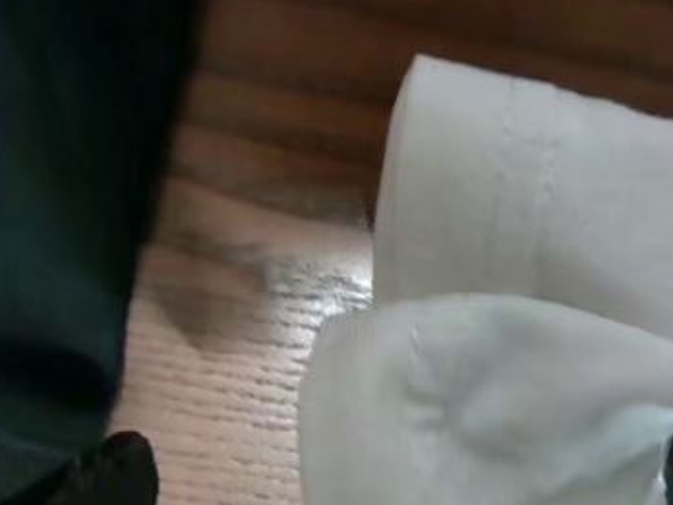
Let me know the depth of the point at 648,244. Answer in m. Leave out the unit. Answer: 0.089
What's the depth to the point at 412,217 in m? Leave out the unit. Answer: 0.097
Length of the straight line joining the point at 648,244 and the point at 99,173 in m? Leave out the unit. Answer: 0.086
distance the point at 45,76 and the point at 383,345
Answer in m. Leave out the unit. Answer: 0.066
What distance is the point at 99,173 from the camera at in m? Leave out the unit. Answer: 0.105
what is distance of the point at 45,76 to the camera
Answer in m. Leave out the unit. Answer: 0.099
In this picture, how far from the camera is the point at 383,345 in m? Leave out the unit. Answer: 0.103
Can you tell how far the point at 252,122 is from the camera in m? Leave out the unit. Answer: 0.101
